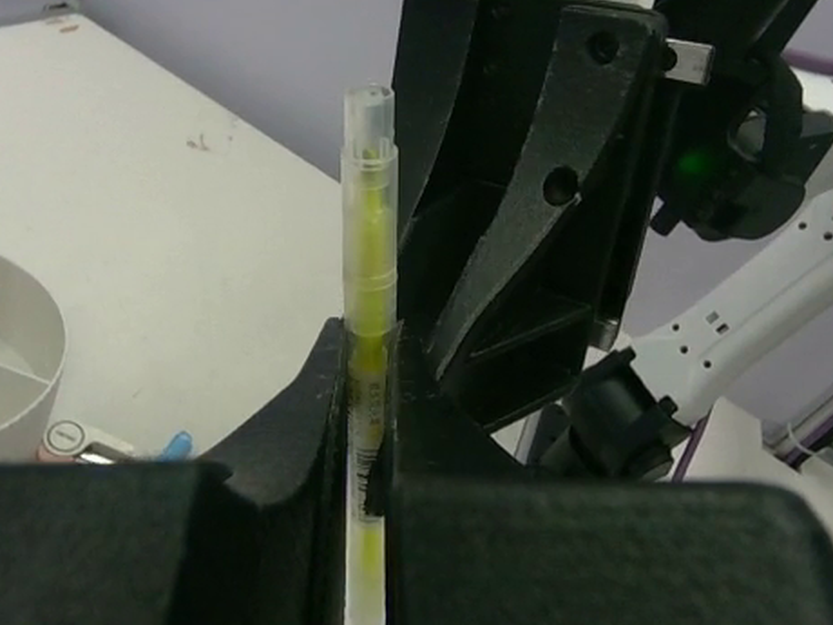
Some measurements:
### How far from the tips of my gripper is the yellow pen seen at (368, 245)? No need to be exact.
0.04 m

